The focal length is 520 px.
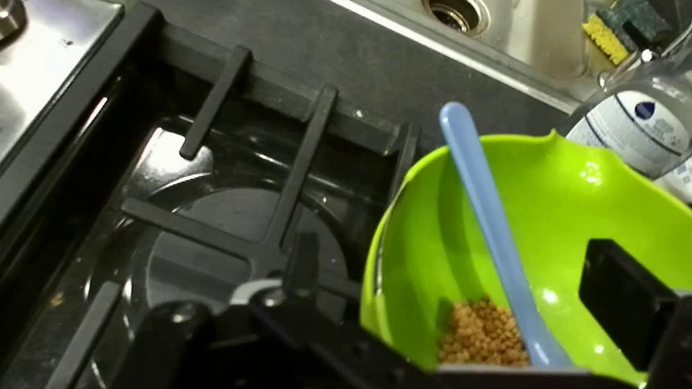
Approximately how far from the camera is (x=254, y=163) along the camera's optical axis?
1.157ft

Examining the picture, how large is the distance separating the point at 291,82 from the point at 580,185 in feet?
0.60

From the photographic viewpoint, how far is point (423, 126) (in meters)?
0.46

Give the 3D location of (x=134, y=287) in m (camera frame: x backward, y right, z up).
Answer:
(-0.279, -0.113, -0.050)

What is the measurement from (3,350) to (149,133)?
15.0 centimetres

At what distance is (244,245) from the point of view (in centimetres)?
25.5

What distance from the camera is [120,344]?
0.854ft

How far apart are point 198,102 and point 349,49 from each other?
0.19 meters

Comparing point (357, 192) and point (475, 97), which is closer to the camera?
point (357, 192)

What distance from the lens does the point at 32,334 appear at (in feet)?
0.88

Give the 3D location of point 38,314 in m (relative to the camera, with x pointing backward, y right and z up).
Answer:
(-0.273, -0.160, -0.063)

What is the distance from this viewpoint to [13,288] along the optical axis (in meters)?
0.26

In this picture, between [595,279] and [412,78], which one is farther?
[412,78]

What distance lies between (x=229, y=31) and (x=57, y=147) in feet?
0.74

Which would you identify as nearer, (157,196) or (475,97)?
(157,196)

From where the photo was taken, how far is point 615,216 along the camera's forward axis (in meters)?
0.27

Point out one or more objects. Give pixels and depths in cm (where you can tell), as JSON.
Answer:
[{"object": "cast-iron grate", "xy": [300, 166], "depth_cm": 28.9}, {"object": "black cooktop", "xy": [52, 363]}, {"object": "green-capped soap bottle", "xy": [648, 128], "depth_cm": 39.0}, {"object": "blue-handled utensil", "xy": [495, 230]}, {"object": "dark countertop", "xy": [333, 54], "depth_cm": 47.1}, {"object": "green bowl", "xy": [586, 194], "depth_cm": 27.3}]

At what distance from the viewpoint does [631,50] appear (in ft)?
1.91
